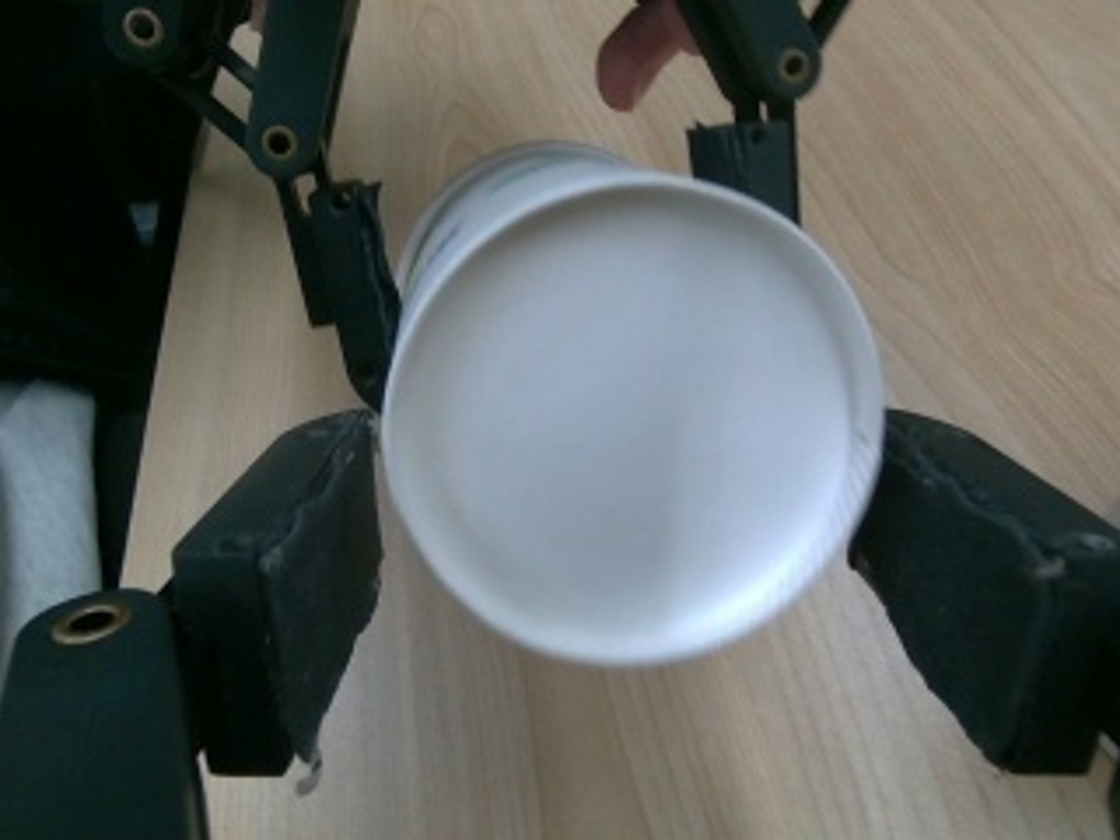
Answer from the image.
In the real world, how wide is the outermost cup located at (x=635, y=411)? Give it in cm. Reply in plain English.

The span of the outermost cup located at (x=635, y=411) from edge to edge is 5.0 centimeters.

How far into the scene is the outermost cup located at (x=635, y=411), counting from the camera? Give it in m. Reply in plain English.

The distance between the lens and the outermost cup located at (x=635, y=411) is 0.076 meters.

